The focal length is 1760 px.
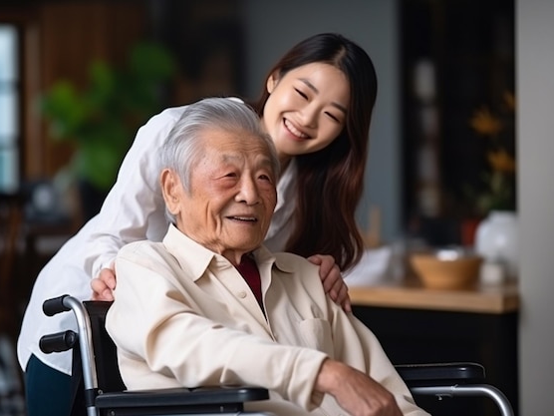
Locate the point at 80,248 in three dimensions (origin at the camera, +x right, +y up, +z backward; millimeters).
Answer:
(-377, -78, -3377)

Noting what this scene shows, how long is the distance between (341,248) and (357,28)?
29.1 feet

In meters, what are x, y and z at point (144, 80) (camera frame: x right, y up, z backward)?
(-0.98, 0.95, -13.07)

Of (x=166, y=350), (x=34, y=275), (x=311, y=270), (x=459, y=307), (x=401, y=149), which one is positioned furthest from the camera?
(x=401, y=149)

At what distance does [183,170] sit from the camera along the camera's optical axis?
2996mm

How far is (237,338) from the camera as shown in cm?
273

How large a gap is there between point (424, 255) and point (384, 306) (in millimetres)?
316

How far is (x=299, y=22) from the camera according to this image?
13.2 m

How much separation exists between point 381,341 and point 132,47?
28.1 ft

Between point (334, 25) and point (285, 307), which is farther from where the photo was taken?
point (334, 25)

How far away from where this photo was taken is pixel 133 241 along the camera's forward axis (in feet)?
11.0

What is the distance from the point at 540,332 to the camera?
5.06 m

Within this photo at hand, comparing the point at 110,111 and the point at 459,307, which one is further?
the point at 110,111

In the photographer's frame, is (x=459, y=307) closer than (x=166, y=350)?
No

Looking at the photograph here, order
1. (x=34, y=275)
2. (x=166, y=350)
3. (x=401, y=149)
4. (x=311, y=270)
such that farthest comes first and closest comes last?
(x=401, y=149)
(x=34, y=275)
(x=311, y=270)
(x=166, y=350)

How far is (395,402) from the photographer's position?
2692 mm

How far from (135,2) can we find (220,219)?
10.9m

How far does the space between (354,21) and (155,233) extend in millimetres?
9146

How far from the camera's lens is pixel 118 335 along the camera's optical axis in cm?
291

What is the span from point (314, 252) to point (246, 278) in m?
0.62

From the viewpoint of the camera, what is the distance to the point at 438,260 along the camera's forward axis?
5.44 meters

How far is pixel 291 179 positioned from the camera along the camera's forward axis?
369 cm

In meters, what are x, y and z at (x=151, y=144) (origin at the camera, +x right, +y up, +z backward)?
(-0.23, 0.12, -3.28)
